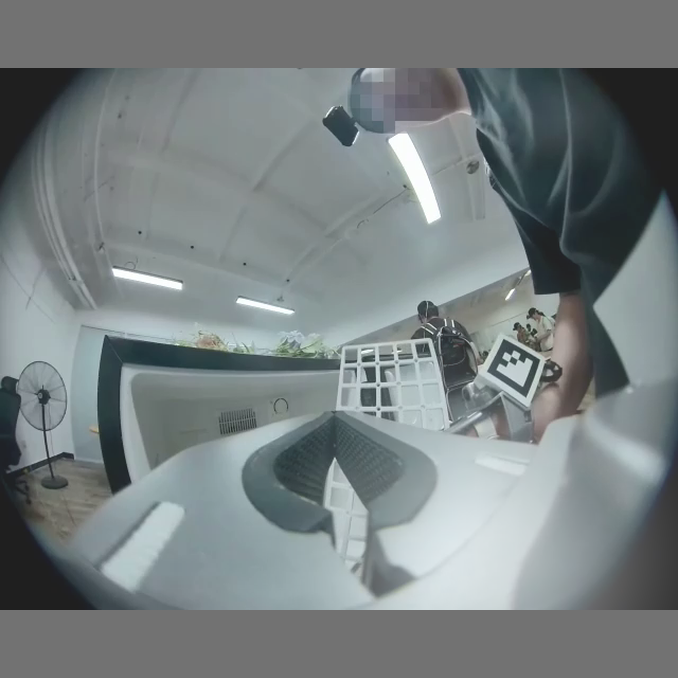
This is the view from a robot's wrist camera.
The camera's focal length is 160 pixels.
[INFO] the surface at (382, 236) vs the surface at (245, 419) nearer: the surface at (245, 419)
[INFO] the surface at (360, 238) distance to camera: 305 centimetres
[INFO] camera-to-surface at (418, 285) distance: 332 centimetres
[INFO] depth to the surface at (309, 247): 317 centimetres
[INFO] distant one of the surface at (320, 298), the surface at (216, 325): the surface at (320, 298)
